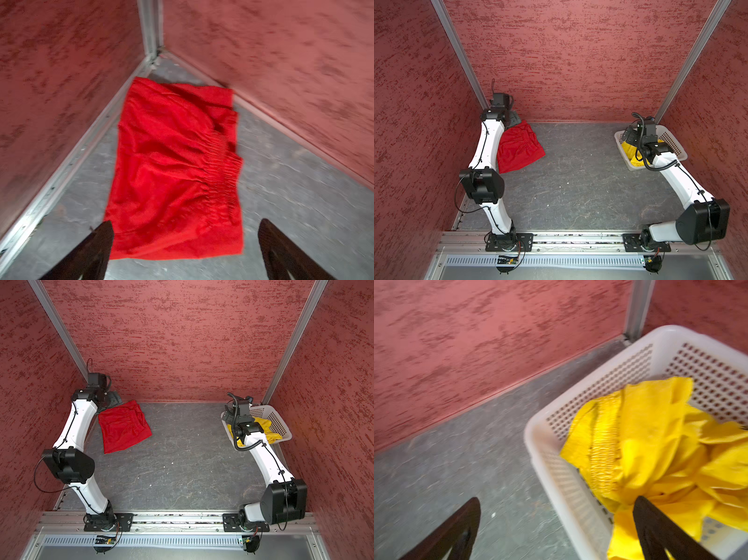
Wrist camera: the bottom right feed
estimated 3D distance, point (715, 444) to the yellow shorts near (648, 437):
9.0 centimeters
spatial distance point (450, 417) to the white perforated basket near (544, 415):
35.8 centimeters
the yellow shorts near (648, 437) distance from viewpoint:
24.4 centimeters
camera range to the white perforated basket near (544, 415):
28.0 centimeters
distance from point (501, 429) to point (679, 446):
37.6 centimeters
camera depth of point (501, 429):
41.1 centimeters
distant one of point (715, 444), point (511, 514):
Point (511, 514)
